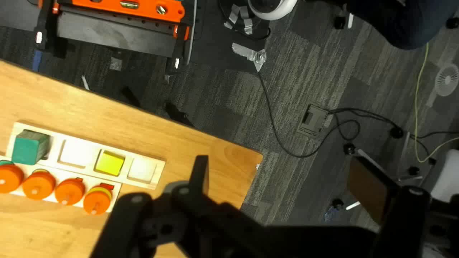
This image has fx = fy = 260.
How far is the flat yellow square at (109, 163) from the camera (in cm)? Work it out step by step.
Real size ≈ 3.8 cm
Opposite edges: (97, 159), (121, 167)
Size in the image = sqrt((121 - 97)^2 + (167 - 159)^2) = 25 px
Depth = focal length * real size / size in the image = 260 * 3.8 / 25 = 39.5 cm
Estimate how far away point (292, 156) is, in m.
1.57
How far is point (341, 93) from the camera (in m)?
1.57
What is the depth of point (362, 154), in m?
1.66
